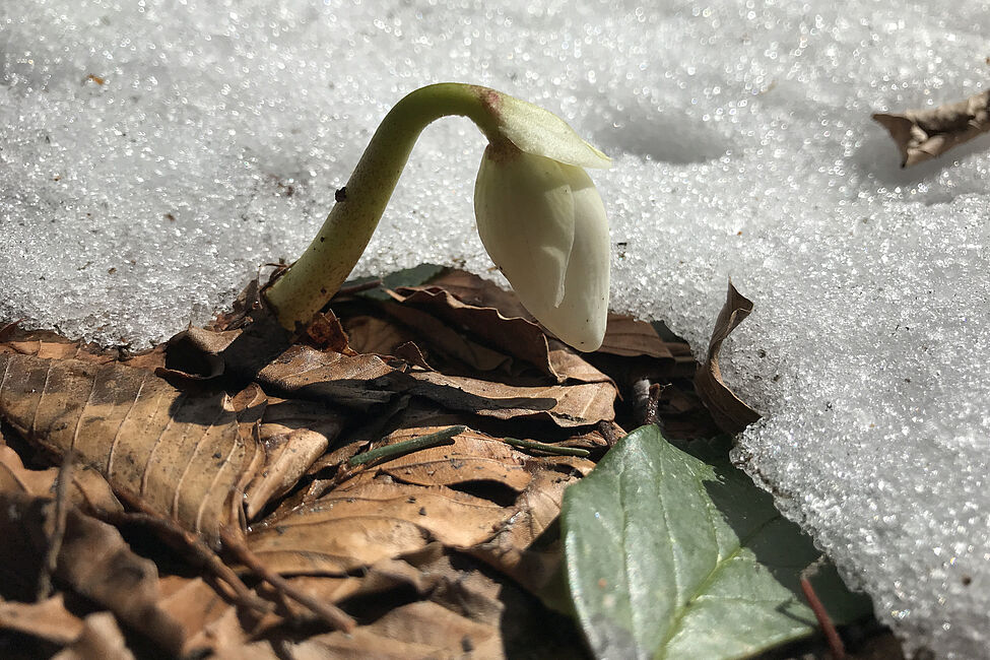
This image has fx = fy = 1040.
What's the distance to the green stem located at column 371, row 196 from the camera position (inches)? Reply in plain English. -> The range from the camera to the green stem located at column 371, row 196 is 6.6 inches.
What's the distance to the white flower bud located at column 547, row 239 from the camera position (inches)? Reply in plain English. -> The range from the camera to the white flower bud located at column 547, row 239 is 6.1 inches.
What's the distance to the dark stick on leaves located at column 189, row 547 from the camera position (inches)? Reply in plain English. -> The range from the camera to the dark stick on leaves located at column 189, row 547 is 5.4 inches.
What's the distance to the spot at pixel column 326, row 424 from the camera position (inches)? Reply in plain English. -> The range from the camera to the spot at pixel column 326, row 424 is 6.6 inches.
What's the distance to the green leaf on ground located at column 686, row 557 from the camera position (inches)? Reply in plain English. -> The range from the camera to the green leaf on ground located at column 686, row 557 is 5.7 inches.
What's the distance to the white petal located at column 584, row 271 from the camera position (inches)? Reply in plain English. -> The range from the camera to the white petal located at column 584, row 271 is 6.3 inches.
